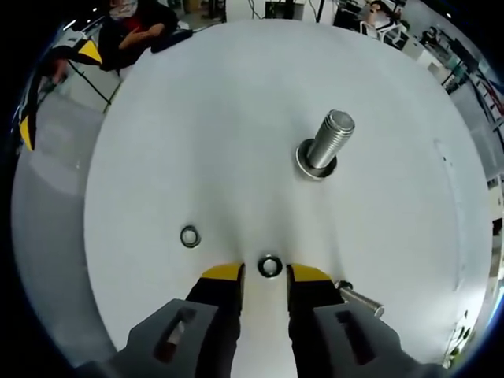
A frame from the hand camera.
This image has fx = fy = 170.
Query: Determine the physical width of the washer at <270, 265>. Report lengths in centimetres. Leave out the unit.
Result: 2
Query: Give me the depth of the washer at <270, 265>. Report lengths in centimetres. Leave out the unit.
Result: 12
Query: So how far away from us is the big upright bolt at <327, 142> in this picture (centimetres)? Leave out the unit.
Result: 9
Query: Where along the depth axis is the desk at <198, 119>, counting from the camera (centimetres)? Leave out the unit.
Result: 16
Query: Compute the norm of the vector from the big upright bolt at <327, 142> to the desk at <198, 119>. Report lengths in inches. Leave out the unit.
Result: 5
